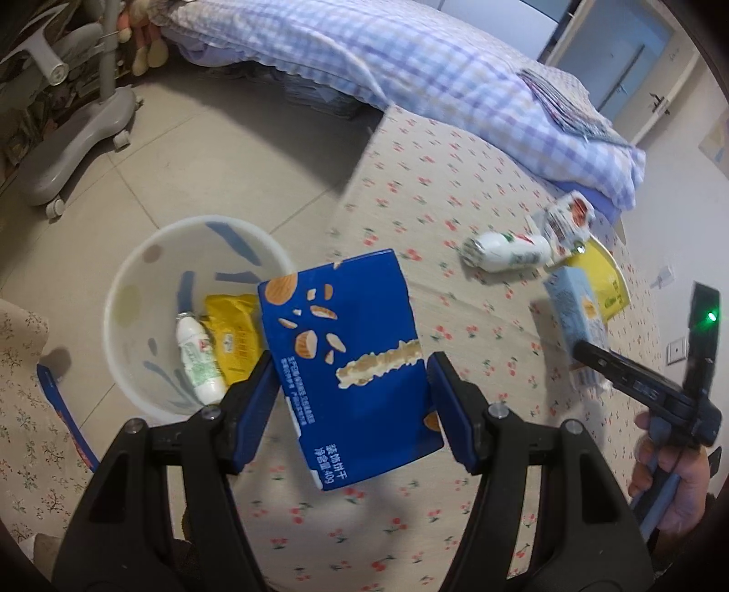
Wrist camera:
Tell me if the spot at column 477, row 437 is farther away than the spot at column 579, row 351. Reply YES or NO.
NO
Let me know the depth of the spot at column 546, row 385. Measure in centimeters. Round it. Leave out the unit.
22
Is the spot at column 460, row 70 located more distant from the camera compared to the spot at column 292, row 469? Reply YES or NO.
YES
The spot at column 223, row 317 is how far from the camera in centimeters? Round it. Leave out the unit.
30
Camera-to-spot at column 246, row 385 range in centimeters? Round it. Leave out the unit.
9
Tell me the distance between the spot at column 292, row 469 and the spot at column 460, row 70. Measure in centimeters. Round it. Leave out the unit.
60
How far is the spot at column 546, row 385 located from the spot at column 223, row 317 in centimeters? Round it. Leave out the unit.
36
